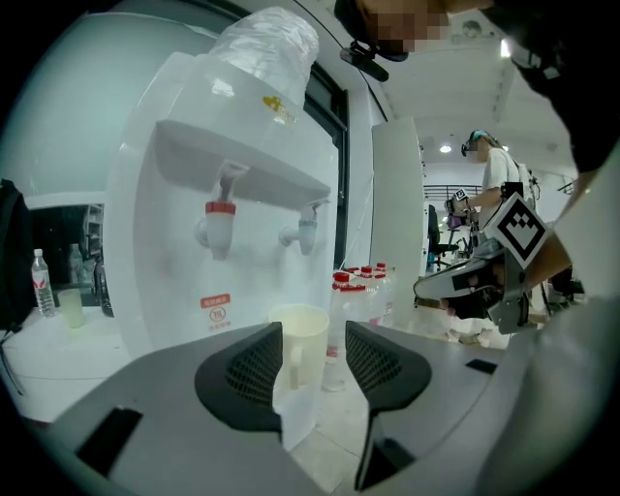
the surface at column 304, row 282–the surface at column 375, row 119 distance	205 cm
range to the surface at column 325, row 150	22 cm
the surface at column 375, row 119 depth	131 cm
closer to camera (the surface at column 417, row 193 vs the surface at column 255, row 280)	the surface at column 255, row 280
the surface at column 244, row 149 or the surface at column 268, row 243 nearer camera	the surface at column 244, row 149
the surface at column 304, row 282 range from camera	25 cm
